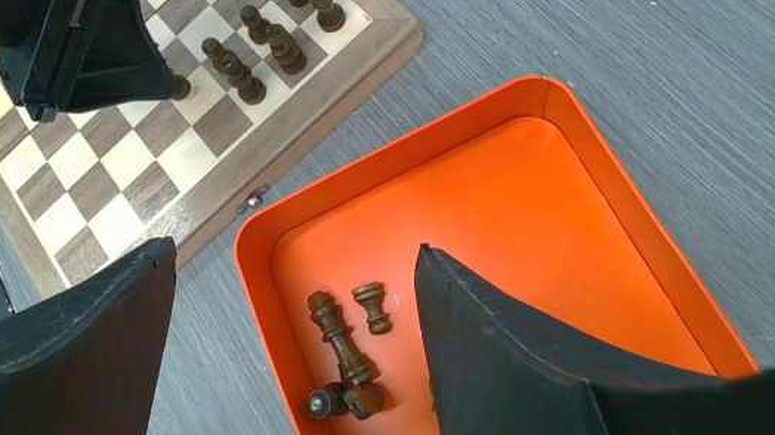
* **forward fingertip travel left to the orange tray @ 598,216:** 99mm.
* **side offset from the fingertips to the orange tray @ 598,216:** Right: 156mm.
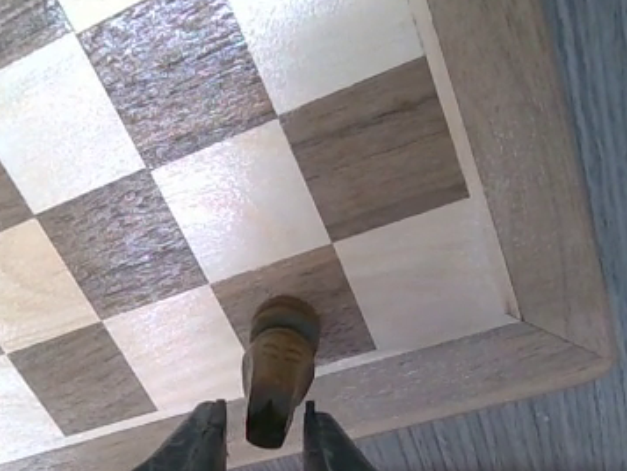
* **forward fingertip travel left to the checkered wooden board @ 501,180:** 31mm.
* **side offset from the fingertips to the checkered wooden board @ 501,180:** Right: 48mm.
